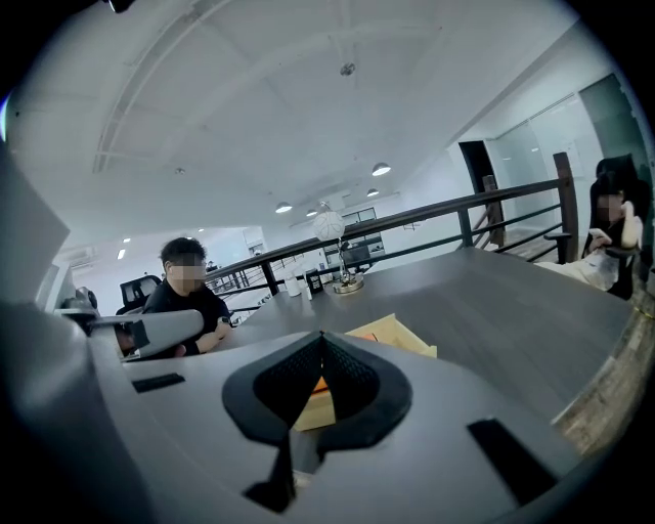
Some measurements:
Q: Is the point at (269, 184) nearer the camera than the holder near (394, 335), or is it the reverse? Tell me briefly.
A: That's the holder near (394, 335).
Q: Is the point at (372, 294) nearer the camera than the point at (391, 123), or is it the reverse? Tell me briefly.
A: That's the point at (372, 294).
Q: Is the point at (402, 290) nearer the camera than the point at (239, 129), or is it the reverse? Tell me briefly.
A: That's the point at (402, 290).
